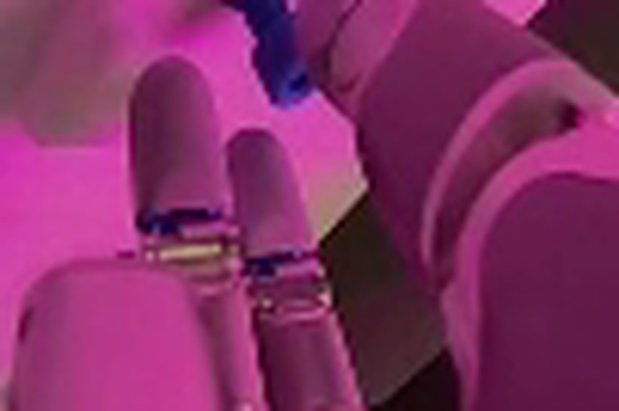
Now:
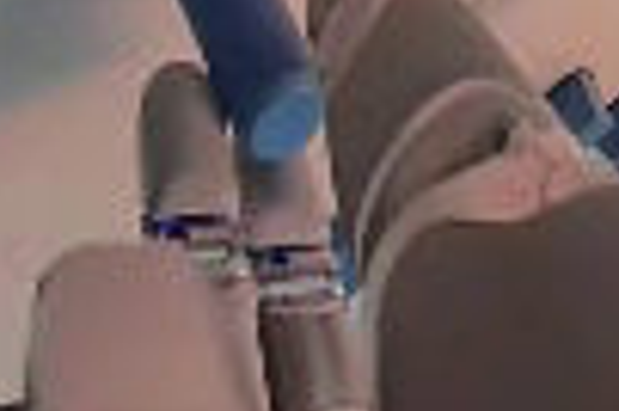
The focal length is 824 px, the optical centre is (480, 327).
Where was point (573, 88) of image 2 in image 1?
hidden
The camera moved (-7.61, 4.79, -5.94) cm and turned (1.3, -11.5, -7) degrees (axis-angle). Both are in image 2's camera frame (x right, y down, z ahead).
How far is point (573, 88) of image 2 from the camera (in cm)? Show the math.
Same point in image 1: hidden, so can't triangulate
Depth by eye ≈ 25.7 cm
